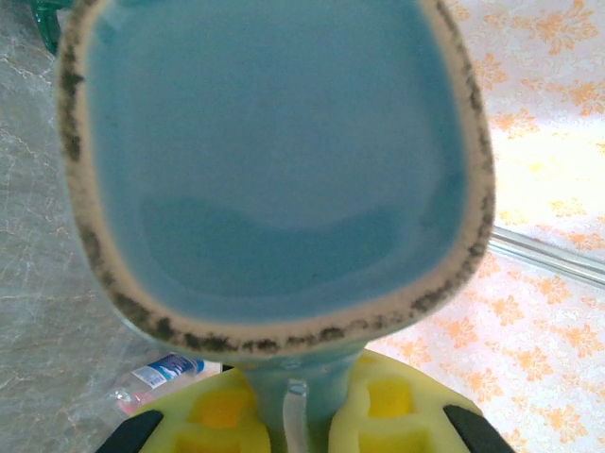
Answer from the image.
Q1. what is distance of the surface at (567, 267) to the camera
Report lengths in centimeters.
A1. Somewhere near 67cm.

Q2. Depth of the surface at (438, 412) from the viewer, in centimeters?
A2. Around 6cm.

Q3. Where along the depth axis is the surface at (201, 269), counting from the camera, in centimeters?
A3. It's about 6cm away.

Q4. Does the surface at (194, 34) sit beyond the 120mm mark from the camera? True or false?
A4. false

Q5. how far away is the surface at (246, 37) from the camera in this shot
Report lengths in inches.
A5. The depth is 3in.

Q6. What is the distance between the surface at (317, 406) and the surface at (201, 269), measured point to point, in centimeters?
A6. Somewhere around 3cm.

